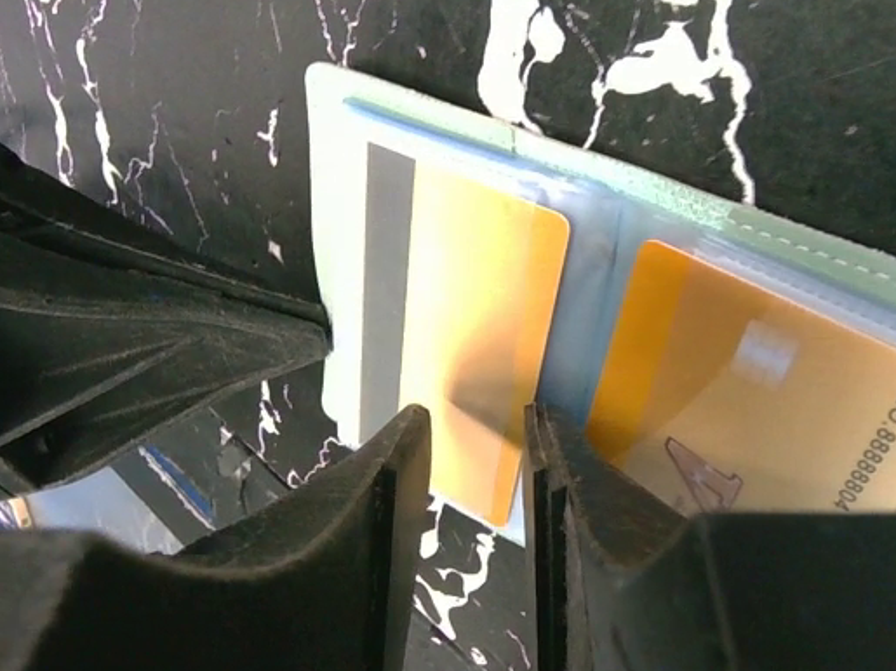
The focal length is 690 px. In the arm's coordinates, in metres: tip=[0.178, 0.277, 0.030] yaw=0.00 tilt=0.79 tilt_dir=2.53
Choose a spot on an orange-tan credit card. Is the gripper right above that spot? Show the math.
Orange-tan credit card: at (742, 402)
Where the gripper would land: (497, 401)
Offset right in the image ≈ 0.053 m
Offset up in the image ≈ 0.020 m
Image right, in the arm's axes = (cos(yaw), sin(yaw)) = (cos(0.00), sin(0.00)) = (1.000, 0.000)
Image up, in the arm's axes = (-sin(yaw), cos(yaw)) = (0.000, 1.000)
Move = offset right × image right + offset up × image up = 0.053 × (1.000, 0.000) + 0.020 × (0.000, 1.000) = (0.053, 0.020) m
Target = tip + move = (0.178, 0.277) + (0.053, 0.020) = (0.231, 0.297) m
Distance to move = √(0.053² + 0.020²) = 0.057 m
Lined up (within 0.02 m)? 0.057 ≥ 0.02, so no
